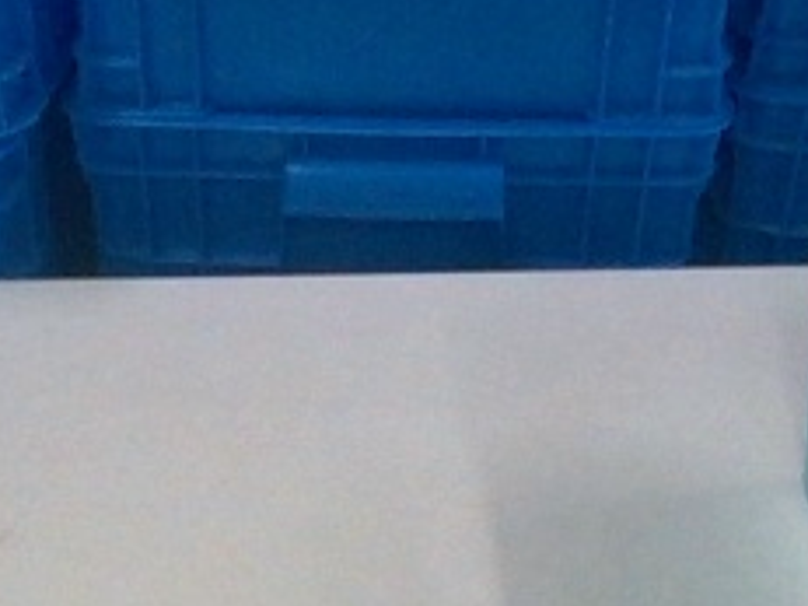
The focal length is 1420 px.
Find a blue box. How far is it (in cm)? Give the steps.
Pixel: (197, 194)
Edges: (90, 188), (699, 202)
Apparent size = √((699 - 90)² + (202 - 188)²) = 609 px
Real size ≈ 29.3 cm
Depth = focal length × real size / apparent size = 1420 × 29.3 / 609 = 68.3 cm
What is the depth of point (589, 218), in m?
0.685
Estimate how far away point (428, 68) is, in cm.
64.8
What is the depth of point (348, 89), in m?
0.653
